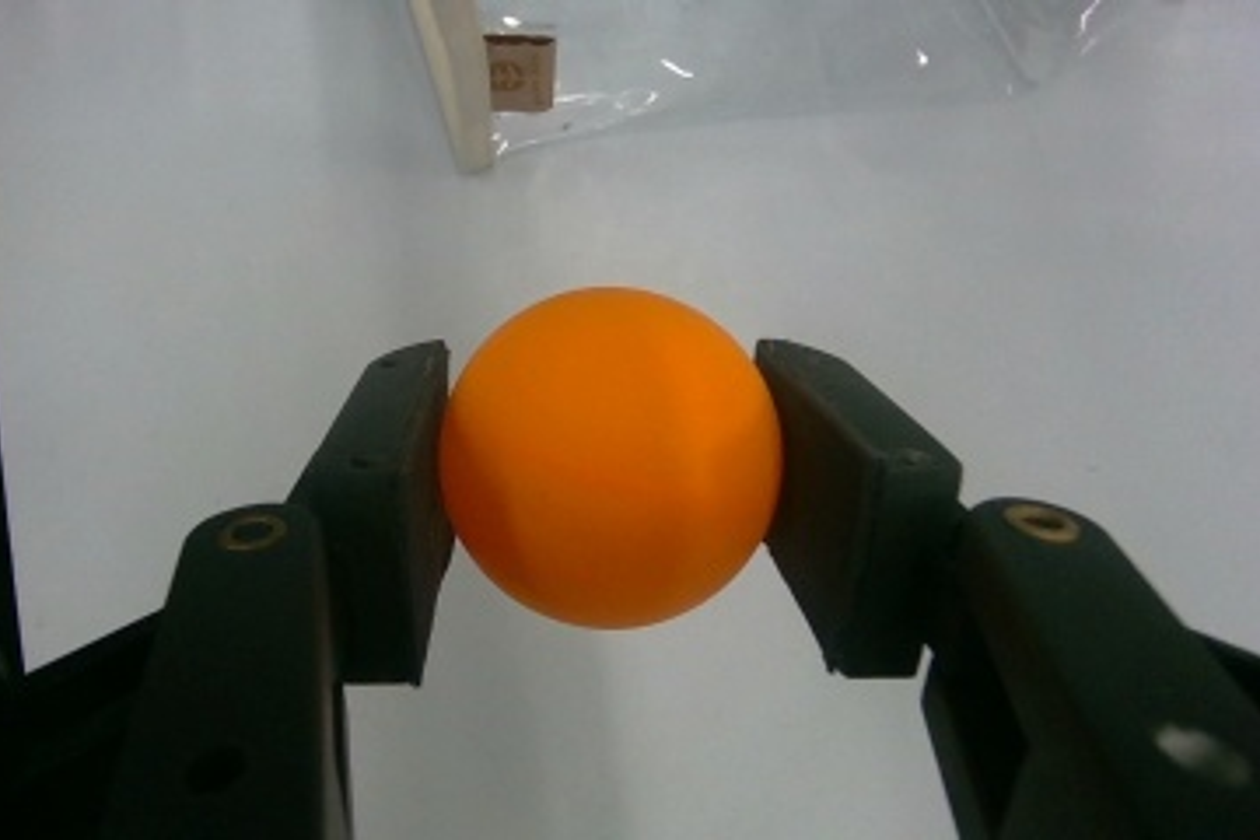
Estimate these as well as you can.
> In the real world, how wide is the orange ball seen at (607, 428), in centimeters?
Approximately 4.2 cm
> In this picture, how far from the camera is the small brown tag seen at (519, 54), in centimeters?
Approximately 18.7 cm
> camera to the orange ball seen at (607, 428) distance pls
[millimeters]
Approximately 89 mm
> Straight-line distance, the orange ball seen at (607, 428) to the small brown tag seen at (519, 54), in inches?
Approximately 5.3 in
